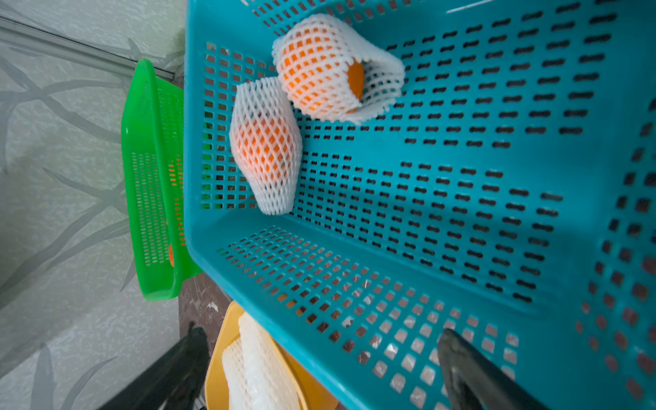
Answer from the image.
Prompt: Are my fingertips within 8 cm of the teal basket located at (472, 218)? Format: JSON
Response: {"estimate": false}

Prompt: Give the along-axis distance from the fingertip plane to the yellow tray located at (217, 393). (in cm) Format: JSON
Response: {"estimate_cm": 13.1}

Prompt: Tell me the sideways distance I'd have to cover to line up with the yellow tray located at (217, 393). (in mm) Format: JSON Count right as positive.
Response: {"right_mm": -158}

